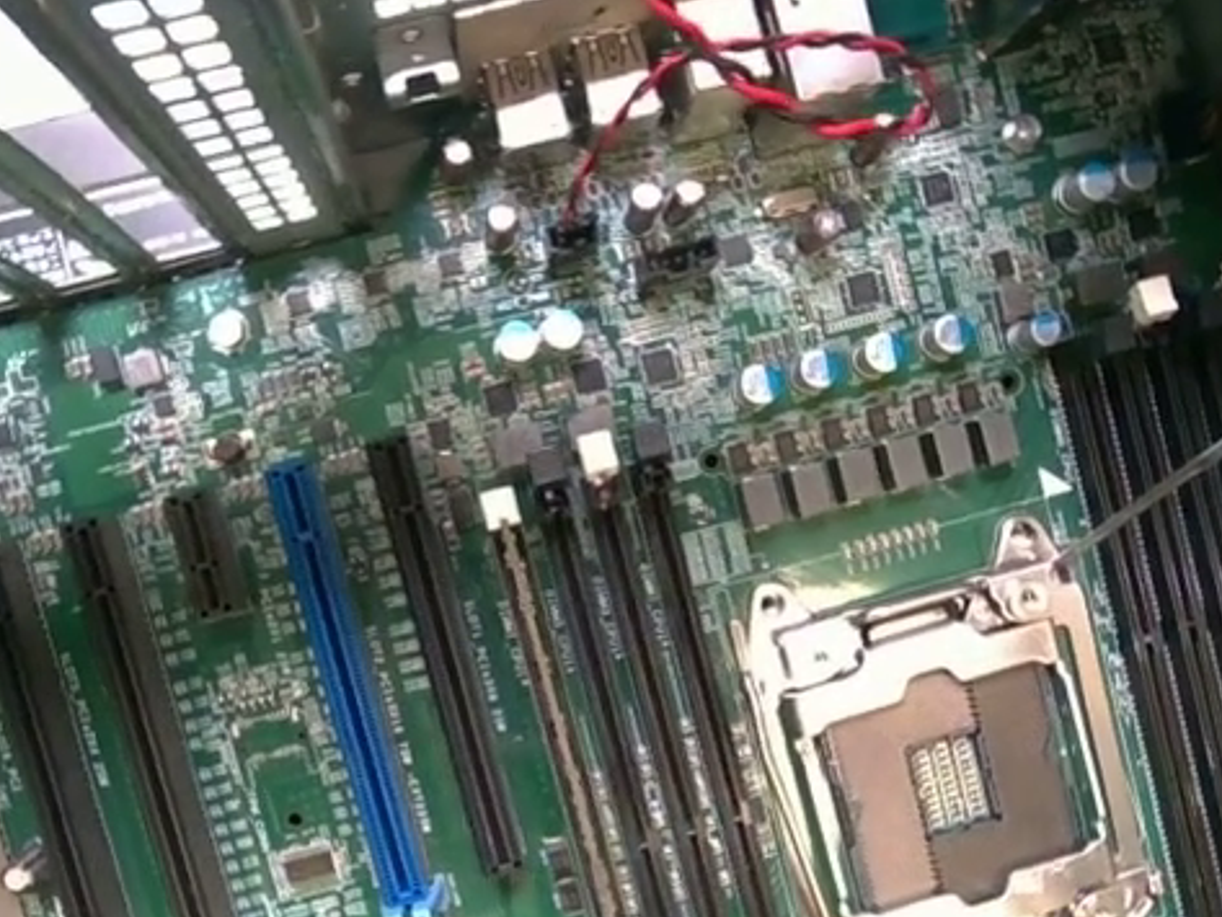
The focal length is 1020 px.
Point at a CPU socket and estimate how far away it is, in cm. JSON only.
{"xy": [957, 814], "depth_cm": 21.9}
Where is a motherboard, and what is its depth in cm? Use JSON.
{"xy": [285, 636], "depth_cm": 21.0}
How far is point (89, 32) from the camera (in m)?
0.115
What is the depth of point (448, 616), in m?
0.202
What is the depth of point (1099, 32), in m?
0.216
